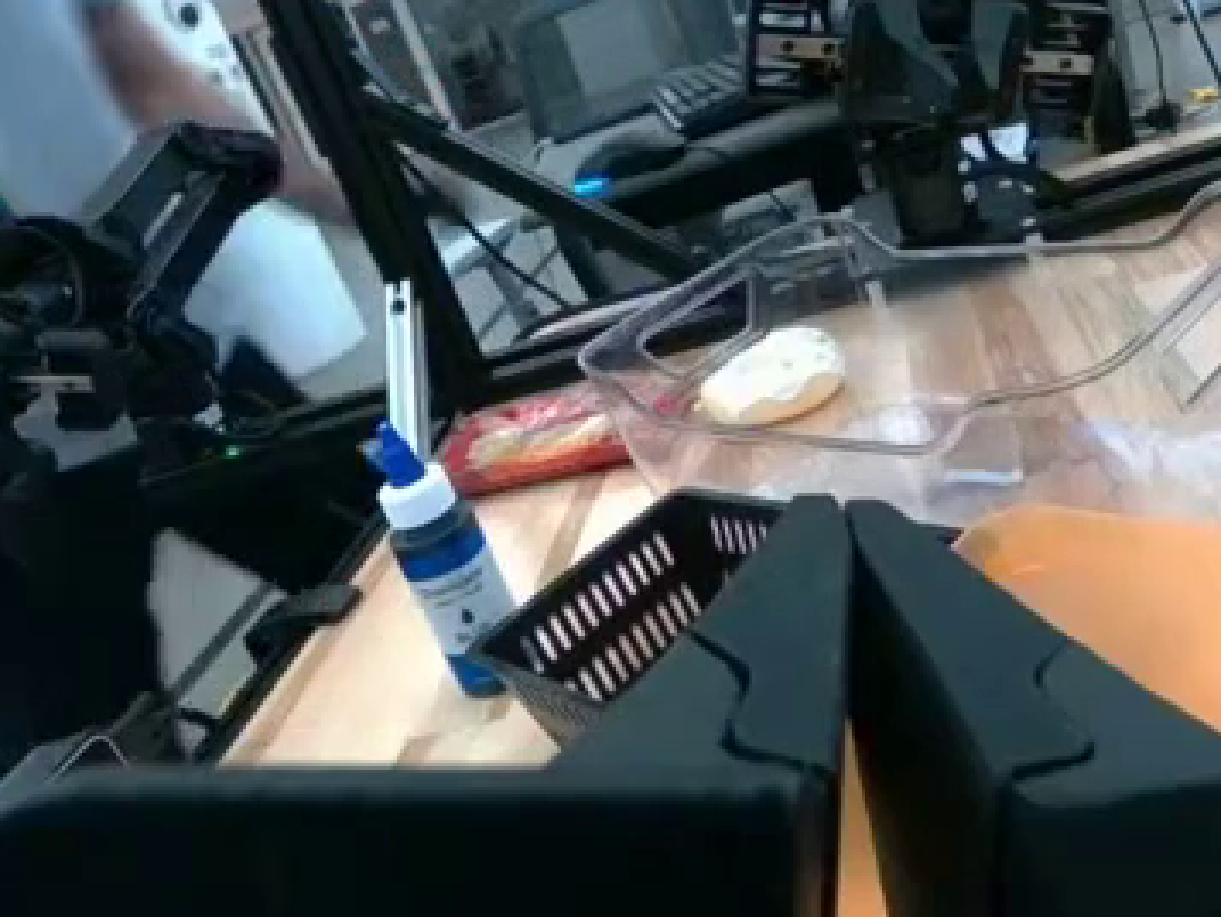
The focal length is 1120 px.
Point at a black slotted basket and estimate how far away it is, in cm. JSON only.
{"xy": [576, 644], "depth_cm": 41.2}
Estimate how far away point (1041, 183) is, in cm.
76.3
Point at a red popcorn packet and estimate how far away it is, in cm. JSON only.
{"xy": [528, 439], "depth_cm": 68.0}
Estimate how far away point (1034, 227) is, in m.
0.738
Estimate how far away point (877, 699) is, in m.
0.086
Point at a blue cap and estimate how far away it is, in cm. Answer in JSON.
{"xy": [401, 467], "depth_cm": 43.8}
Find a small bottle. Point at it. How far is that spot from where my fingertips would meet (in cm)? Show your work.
Where the fingertips would meet: pixel (849, 545), depth: about 10.9 cm
Small bottle: pixel (439, 538), depth: about 43.8 cm
Forward = object depth - fingertip depth = 43.8 - 10.9 = 32.9 cm
Right of the fingertips: about -13.0 cm
Down from the fingertips: about 5.4 cm
Straight-line distance = sqrt(forward^2 + right^2 + down^2) = sqrt(32.9^2 + (-13.0)^2 + 5.4^2) = 35.8 cm
